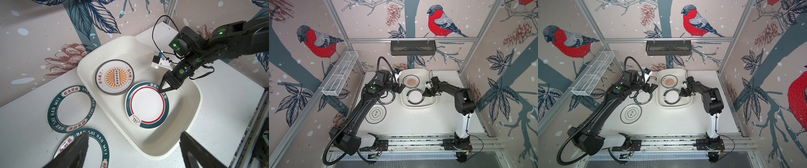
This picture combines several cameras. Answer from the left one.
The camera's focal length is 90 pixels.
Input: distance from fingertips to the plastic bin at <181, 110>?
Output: 374 millimeters
